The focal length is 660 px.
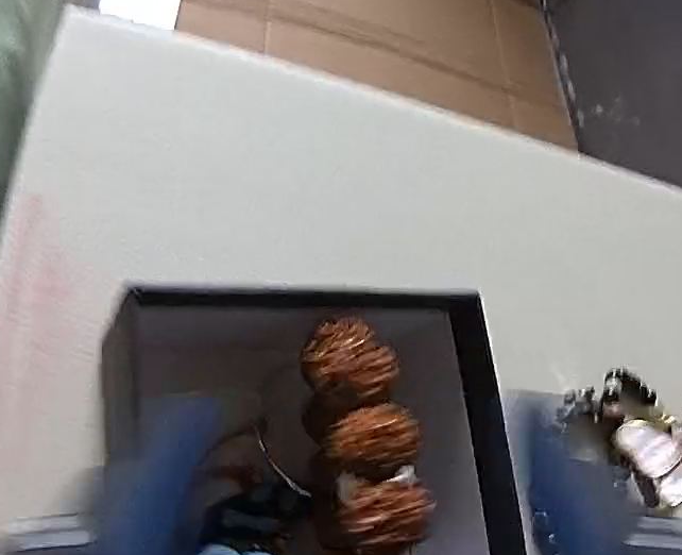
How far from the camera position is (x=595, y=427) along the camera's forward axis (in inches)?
10.48

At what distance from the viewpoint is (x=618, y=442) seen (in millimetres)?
266

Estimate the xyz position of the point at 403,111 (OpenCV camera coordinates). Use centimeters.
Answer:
(2.8, -7.4, 28.3)

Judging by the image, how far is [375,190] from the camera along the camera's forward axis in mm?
260

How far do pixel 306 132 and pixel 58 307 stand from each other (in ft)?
0.392

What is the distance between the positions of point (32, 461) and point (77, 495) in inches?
0.64

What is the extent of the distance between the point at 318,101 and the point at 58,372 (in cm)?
15.1

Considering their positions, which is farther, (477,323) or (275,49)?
(275,49)

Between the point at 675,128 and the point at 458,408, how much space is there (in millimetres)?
832

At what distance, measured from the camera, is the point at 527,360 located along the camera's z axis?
26.3cm

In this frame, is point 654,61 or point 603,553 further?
point 654,61

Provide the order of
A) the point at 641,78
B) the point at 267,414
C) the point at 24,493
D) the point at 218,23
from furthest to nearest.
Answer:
the point at 641,78
the point at 218,23
the point at 267,414
the point at 24,493

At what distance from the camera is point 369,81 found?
0.883 m

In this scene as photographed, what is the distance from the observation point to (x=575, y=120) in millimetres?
1046

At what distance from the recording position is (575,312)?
0.936 ft

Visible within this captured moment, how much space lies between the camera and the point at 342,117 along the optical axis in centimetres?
26.7

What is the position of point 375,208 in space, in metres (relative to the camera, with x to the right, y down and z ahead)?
(0.014, -0.027, 0.257)

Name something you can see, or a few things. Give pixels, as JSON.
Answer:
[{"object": "brown beads", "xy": [365, 507]}, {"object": "black box", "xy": [498, 454]}]
